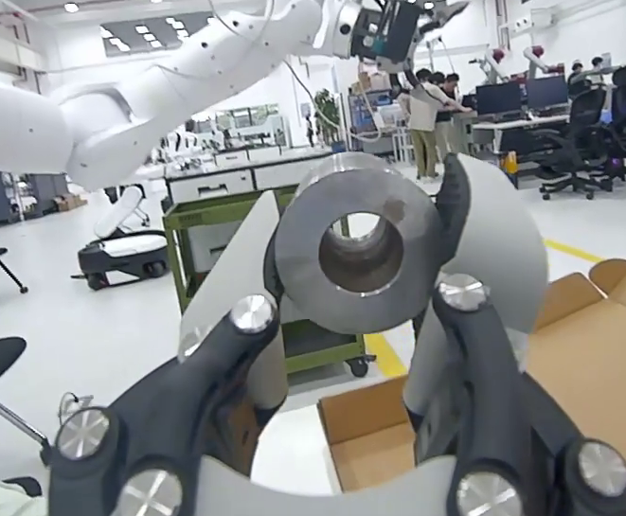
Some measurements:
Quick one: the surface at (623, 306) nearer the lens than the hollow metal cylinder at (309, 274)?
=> Nope.
